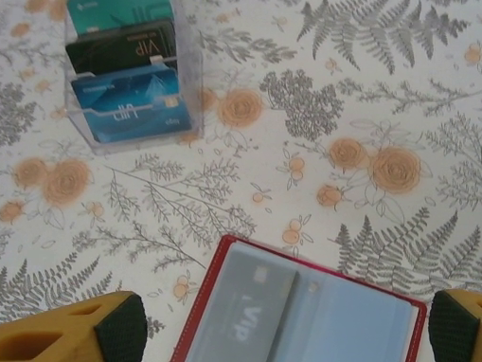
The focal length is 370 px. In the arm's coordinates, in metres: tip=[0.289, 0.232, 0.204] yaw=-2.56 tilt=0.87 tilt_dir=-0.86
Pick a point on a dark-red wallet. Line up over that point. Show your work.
Dark-red wallet: at (361, 340)
Spot straight below the gripper: (328, 323)
Error right in the image ≈ 0.021 m
Error up in the image ≈ -0.012 m
Image right, in the arm's axes = (cos(yaw), sin(yaw)) = (cos(-2.56), sin(-2.56)) = (-0.836, -0.549)
Image up, in the arm's axes = (-sin(yaw), cos(yaw)) = (0.549, -0.836)
Move = error right × image right + error up × image up = 0.021 × (-0.836, -0.549) + (-0.012) × (0.549, -0.836) = (-0.024, -0.001) m
New position = tip + move = (0.289, 0.232) + (-0.024, -0.001) = (0.265, 0.231) m
Length of the move = √((-0.024)² + (-0.001)²) = 0.024 m
Already lined up (within 0.02 m)? 0.024 ≥ 0.02, so no
